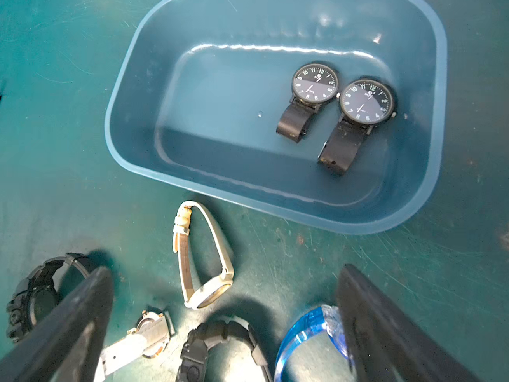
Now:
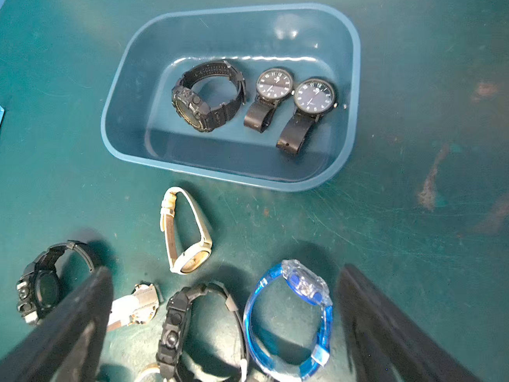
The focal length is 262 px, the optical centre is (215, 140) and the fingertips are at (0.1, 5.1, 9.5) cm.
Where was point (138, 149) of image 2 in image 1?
[147, 151]
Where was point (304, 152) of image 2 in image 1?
[352, 172]
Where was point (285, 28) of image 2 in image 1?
[332, 14]
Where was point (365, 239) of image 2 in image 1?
[427, 287]
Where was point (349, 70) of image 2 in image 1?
[422, 71]
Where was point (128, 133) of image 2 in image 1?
[135, 133]
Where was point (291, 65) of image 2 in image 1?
[336, 60]
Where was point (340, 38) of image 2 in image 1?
[413, 30]
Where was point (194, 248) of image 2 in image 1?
[214, 282]
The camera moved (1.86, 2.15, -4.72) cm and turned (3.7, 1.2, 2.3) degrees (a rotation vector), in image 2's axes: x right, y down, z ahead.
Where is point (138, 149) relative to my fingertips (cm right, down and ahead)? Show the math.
Same point in image 1: (147, 151)
Lens distortion: small
With the camera's turn undone = (147, 151) rotated by (-3.7, -1.2, -2.3) degrees = (142, 171)
Disparity in y = 171 - 149 = 22 px
Pixels from centre = 171 - 140 = 31 px
Depth = (focal length × move down - pixels from centre × move ahead) / disparity = (262 × 2.15 - 31 × (-4.72)) / 22 = (563.3 - (-146.32)) / 22 = 709.62 / 22 = 32.3 cm
Right of the camera ≈ -9.5 cm
Down from the camera ≈ 0.9 cm
From the fingertips = (right, down, depth) - fingertips = (-9.5, 0.9, 32.3) - (0.1, 5.1, 9.5) = (-9.6, -4.2, 22.8) cm
Between the fingers? no
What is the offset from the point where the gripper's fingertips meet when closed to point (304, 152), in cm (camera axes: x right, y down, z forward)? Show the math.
Same point in image 1: (352, 172)
Lens distortion: small
With the camera's turn undone = (352, 172) rotated by (-3.7, -1.2, -2.3) degrees = (348, 183)
Disparity in x = 348 - 304 = 44 px
Pixels from centre = 348 - 215 = 133 px
Depth = (focal length × move right - pixels from centre × move ahead) / disparity = (262 × 1.86 - 133 × (-4.72)) / 44 = (487.32 - (-627.76)) / 44 = 1115.08 / 44 = 25.3 cm
Right of the camera = (x - centre x) × depth / focal length = (304 - 215) × 25.3 / 262 = 8.6 cm
Down from the camera = (y - centre y) × depth / focal length = (152 - 140) × 25.3 / 262 = 1.2 cm
From the fingertips = (right, down, depth) - fingertips = (8.6, 1.2, 25.3) - (0.1, 5.1, 9.5) = (8.5, -3.9, 15.8) cm
Between the fingers? no
